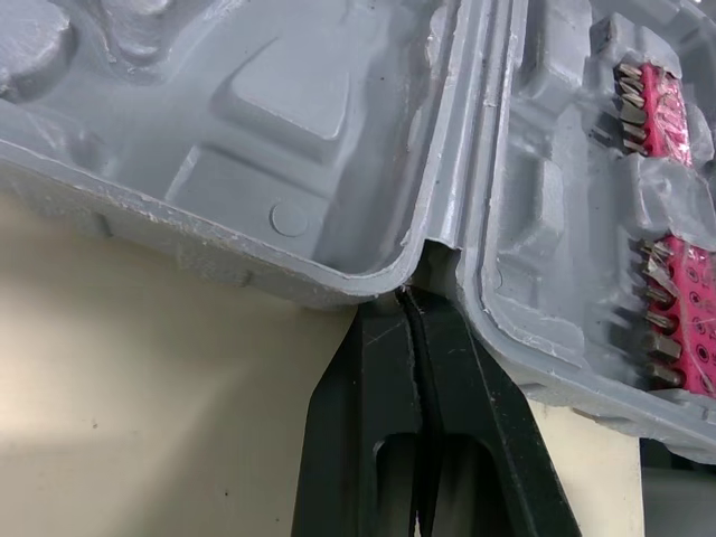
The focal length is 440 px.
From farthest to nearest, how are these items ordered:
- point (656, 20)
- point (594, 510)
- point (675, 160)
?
point (656, 20) → point (675, 160) → point (594, 510)

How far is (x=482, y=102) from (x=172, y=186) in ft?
0.233

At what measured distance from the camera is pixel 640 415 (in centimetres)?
8.9

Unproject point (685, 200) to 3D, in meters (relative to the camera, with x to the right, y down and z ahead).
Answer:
(0.101, -0.021, 0.134)

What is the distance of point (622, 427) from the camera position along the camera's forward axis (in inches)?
3.93

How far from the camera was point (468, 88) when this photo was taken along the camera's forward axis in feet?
0.335

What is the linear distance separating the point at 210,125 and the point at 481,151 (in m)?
0.058

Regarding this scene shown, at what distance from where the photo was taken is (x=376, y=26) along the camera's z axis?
0.125 metres

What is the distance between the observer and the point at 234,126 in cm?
9.6

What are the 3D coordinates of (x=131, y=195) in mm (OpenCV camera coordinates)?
(-33, -11, 64)

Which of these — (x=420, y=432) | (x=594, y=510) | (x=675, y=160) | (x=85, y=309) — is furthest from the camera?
(x=675, y=160)

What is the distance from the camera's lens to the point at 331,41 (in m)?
0.117

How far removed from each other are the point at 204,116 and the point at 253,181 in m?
0.018

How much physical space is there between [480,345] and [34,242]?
80 mm

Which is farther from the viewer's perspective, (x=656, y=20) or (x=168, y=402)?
(x=656, y=20)

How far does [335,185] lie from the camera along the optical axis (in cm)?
9.8

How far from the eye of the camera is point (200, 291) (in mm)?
85

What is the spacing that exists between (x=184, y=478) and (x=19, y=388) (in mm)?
31

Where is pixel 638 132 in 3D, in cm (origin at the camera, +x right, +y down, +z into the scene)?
(9.4, -4.6, 14.6)

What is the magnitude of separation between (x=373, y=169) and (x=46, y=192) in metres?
0.062

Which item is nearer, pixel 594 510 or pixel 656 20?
pixel 594 510

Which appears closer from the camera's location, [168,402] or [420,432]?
[420,432]

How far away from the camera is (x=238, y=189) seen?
0.300 feet
